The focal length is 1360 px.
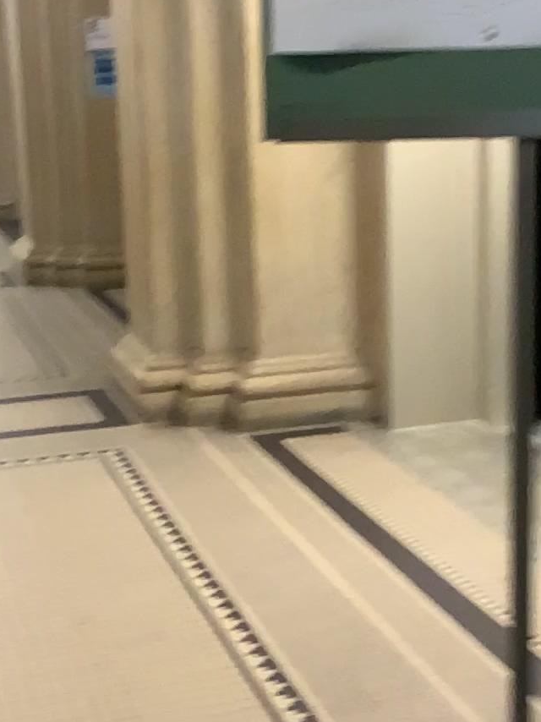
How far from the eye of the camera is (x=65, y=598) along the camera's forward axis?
386cm

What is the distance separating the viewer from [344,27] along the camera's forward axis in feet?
4.15

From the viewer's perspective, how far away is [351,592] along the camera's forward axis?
3847mm

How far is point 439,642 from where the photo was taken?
11.5ft

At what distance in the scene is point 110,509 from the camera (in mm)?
4594

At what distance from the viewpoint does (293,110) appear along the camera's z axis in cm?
128
